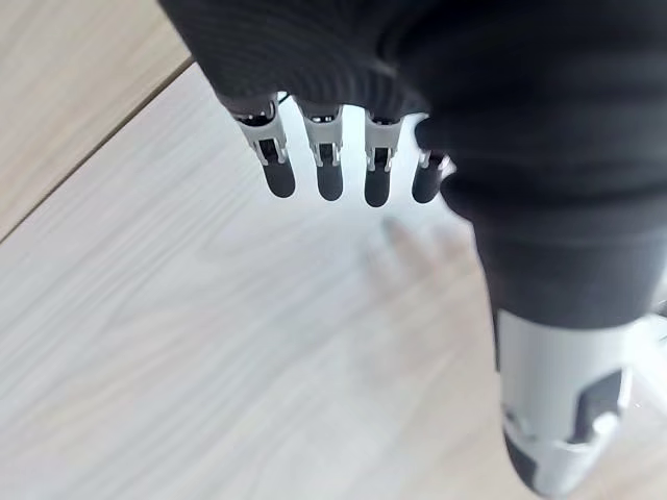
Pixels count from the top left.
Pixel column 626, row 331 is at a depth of 6.3 cm.
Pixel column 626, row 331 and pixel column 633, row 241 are 2.0 cm apart.
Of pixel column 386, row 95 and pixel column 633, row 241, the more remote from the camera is pixel column 386, row 95.
